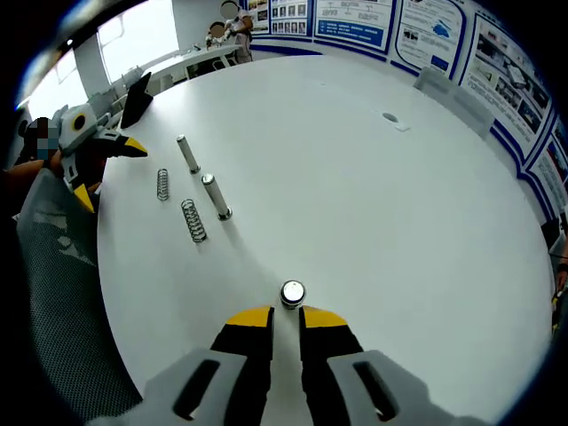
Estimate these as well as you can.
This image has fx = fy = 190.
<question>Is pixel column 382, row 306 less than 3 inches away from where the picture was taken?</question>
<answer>No</answer>
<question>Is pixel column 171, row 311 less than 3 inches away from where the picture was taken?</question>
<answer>No</answer>
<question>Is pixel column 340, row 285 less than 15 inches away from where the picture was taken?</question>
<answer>Yes</answer>
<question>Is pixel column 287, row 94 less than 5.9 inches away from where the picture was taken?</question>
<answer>No</answer>
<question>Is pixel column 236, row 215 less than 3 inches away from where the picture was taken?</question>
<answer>No</answer>
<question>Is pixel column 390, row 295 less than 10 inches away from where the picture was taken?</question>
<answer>Yes</answer>
